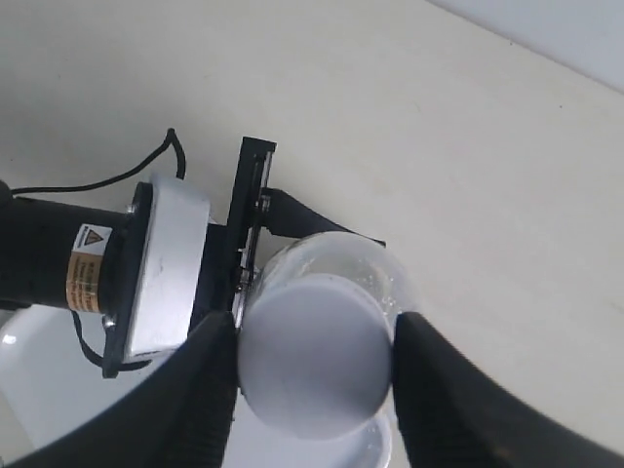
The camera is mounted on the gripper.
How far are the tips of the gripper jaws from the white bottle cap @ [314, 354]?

2.0 centimetres.

